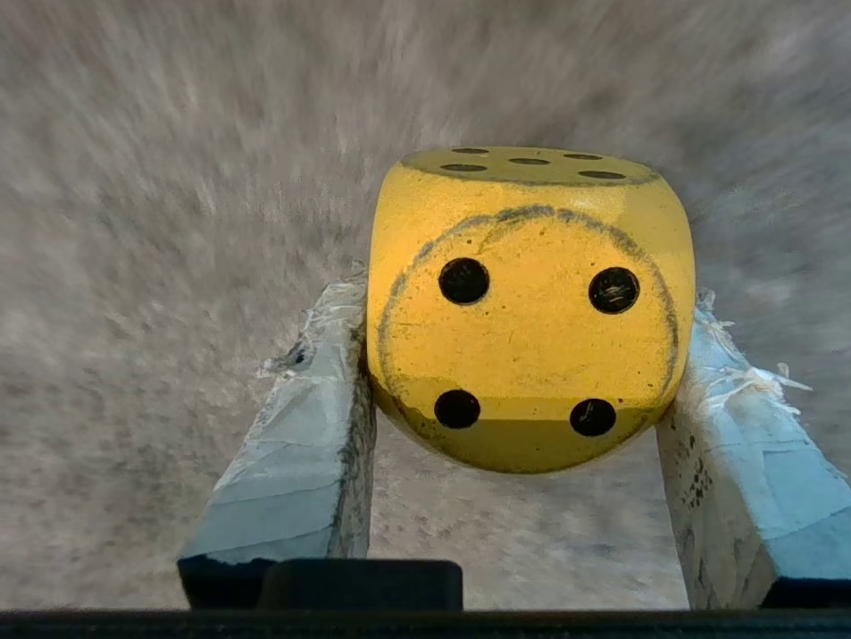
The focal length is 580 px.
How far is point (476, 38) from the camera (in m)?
0.126
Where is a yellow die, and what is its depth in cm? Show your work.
Location: (533, 253)
Opposite edges: (367, 303), (692, 318)
Apparent span = sqrt((692 - 367)^2 + (318 - 303)^2) = 325 px
True span: about 5.3 cm
Distance = focal length * true span / apparent span = 580 * 5.3 / 325 = 9.5 cm
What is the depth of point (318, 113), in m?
0.133
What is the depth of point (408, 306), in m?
0.093
